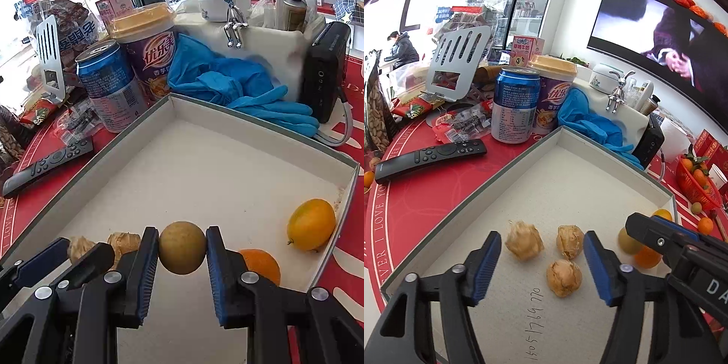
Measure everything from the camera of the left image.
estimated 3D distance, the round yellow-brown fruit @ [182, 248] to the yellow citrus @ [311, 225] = 86 mm
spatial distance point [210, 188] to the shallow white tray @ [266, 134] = 71 mm
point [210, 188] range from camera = 201 mm
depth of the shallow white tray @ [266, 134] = 196 mm
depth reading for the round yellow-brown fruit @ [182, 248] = 106 mm
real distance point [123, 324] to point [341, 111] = 300 mm
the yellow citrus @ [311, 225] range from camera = 130 mm
